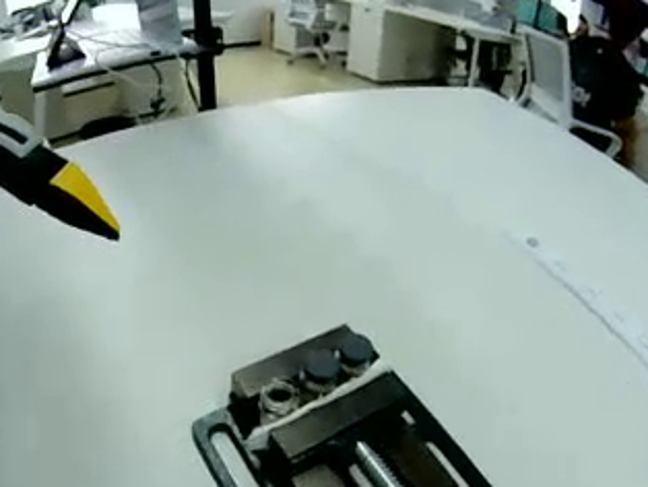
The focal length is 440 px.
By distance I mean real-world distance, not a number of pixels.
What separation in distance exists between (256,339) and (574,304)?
321mm

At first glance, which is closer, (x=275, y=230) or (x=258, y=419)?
(x=258, y=419)

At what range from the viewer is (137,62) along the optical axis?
60.8 centimetres

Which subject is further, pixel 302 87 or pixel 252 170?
pixel 302 87

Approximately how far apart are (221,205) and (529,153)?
0.57 m

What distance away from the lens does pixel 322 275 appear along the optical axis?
374 mm

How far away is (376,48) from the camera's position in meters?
3.69

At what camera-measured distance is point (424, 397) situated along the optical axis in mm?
284

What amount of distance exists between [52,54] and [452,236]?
670mm

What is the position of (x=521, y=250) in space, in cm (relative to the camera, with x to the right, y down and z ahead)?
(22.1, 0.1, 45.6)

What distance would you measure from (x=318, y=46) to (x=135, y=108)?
247.6 cm

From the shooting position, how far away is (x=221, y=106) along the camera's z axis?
3000 mm

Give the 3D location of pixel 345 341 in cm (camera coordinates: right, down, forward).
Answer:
(1.2, 5.1, 22.9)

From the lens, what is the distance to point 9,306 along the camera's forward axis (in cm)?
29.4

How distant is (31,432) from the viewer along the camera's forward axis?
21.1 centimetres

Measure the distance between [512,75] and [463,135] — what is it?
4130mm

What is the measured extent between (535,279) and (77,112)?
8.984 ft

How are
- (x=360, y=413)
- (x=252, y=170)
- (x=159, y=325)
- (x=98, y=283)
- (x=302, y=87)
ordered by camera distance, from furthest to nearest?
(x=302, y=87) → (x=252, y=170) → (x=98, y=283) → (x=159, y=325) → (x=360, y=413)

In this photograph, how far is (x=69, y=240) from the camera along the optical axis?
1.228ft

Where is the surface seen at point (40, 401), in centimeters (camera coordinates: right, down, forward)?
(-18.5, 10.2, 23.1)

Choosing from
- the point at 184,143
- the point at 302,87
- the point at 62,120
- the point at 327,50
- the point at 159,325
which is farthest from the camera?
the point at 327,50

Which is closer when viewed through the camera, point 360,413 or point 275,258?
point 360,413

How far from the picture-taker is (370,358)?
225 mm
